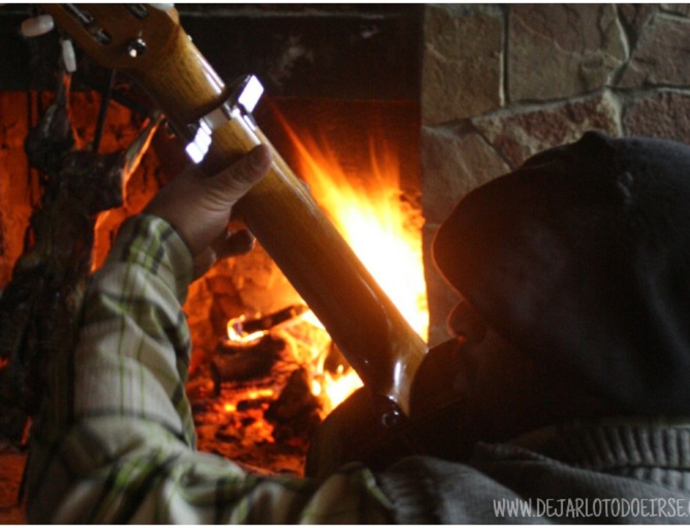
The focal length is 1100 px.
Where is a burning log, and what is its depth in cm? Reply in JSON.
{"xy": [295, 410], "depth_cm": 197.1}
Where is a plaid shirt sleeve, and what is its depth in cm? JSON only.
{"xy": [150, 416], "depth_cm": 99.0}
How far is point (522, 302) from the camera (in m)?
0.958
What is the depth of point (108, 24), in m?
1.034
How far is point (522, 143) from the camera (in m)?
1.589
